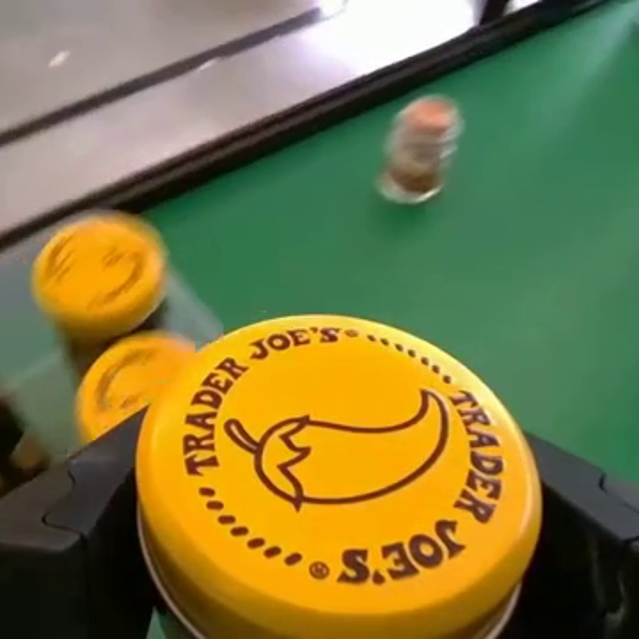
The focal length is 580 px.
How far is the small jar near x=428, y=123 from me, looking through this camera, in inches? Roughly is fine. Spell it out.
Fourteen inches.
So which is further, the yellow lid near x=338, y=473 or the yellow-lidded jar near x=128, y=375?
The yellow-lidded jar.
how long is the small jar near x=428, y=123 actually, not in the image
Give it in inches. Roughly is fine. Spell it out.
Three inches.
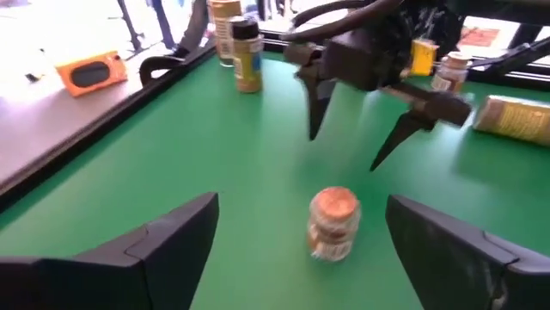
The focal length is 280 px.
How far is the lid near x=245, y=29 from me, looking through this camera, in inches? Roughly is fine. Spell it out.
Fifteen inches.
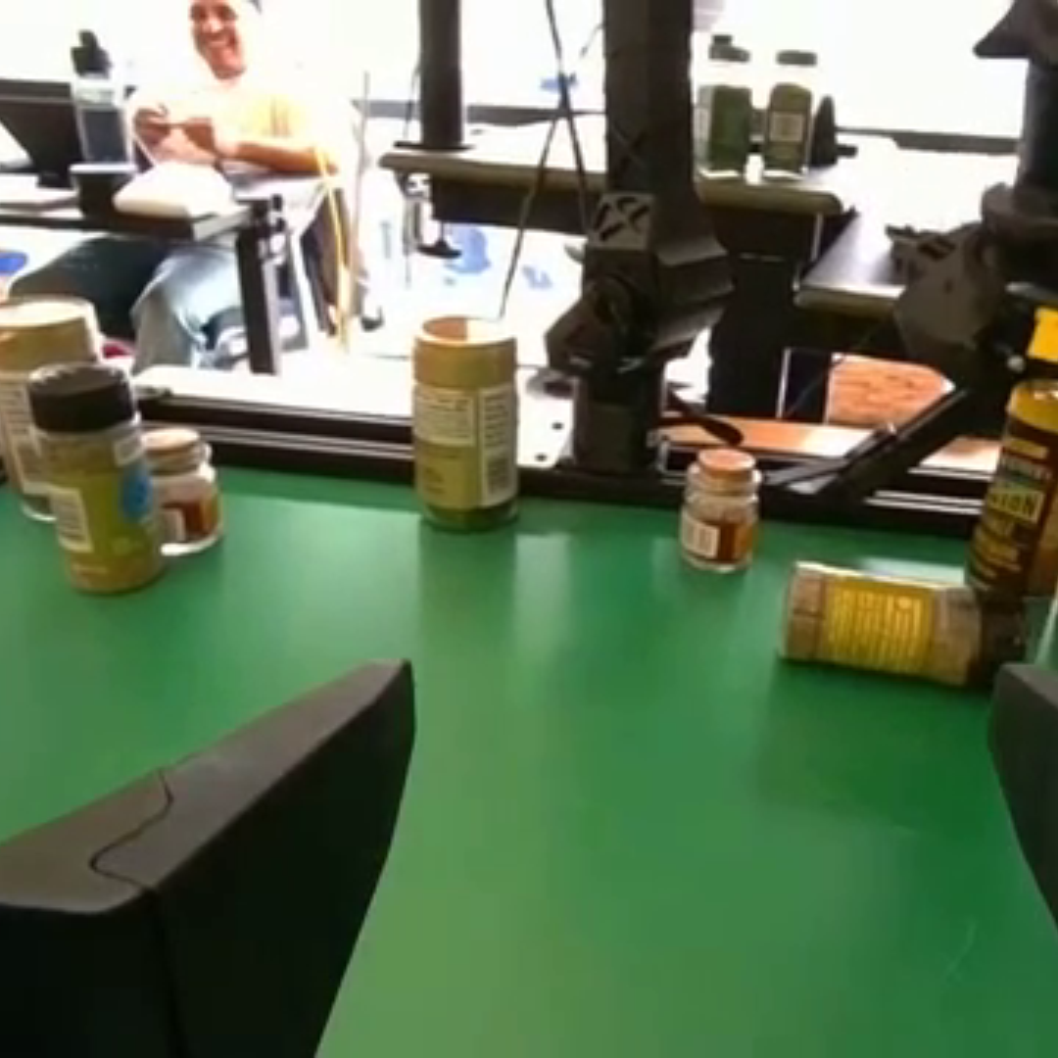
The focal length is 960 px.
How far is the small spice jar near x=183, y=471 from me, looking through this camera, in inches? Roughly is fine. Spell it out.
Nineteen inches.
